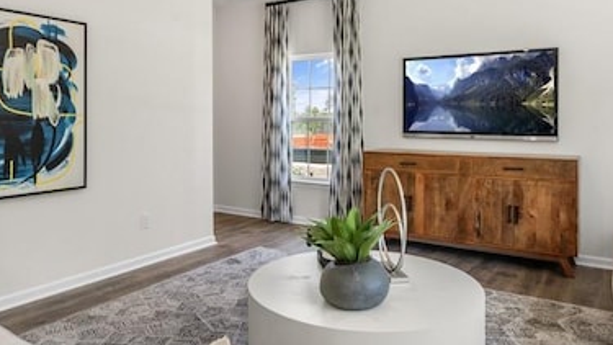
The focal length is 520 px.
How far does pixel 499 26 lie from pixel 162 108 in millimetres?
2963

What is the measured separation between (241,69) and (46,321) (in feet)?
12.6

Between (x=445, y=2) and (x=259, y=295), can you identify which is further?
(x=445, y=2)

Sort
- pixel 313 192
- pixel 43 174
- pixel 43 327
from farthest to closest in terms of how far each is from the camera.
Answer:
pixel 313 192
pixel 43 174
pixel 43 327

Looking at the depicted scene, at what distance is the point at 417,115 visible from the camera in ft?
16.5

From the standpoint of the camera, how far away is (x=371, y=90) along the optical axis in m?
5.29

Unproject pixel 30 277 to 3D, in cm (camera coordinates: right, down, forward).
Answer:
(-181, 68, 339)

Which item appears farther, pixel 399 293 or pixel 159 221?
pixel 159 221

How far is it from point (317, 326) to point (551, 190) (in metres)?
2.75

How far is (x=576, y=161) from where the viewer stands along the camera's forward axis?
13.0ft

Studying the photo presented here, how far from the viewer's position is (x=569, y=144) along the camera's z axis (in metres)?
4.37

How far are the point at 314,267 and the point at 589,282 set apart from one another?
233 cm

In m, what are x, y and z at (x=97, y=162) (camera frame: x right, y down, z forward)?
(-1.54, -0.07, 3.80)

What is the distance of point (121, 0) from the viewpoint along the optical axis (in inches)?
153

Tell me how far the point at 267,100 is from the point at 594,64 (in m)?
3.18

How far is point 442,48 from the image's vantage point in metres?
4.87

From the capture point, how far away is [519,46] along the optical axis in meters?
4.50

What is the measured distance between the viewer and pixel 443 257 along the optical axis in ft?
14.9

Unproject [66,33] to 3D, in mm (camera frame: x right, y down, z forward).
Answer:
(-1633, -944, 3478)

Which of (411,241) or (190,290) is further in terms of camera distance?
(411,241)

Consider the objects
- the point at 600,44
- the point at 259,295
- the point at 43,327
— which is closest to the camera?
the point at 259,295

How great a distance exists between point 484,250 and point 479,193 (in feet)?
1.99

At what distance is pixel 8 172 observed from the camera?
324 cm
